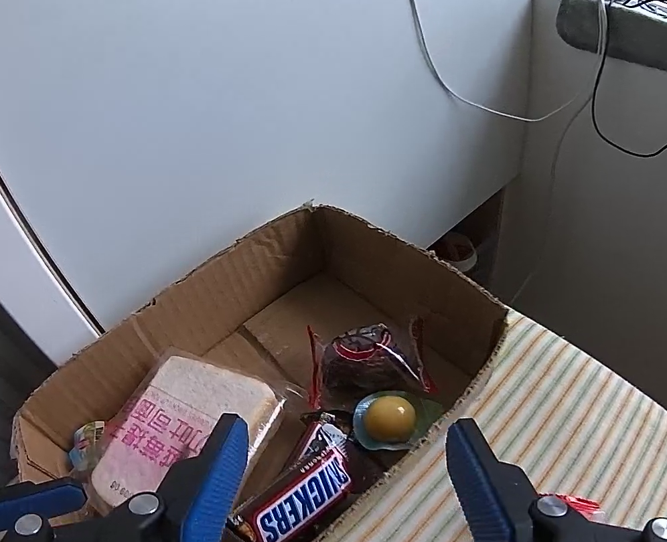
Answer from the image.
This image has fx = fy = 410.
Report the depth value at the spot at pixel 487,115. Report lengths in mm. 482 millimetres
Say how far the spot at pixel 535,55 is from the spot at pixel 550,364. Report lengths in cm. 47.2 centimetres
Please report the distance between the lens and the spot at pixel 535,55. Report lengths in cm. 48.2 centimetres
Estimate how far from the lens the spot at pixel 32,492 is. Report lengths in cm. 11.8 centimetres
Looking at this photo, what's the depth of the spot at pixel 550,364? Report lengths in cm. 23.4 centimetres
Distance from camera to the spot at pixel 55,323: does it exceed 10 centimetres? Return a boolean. true
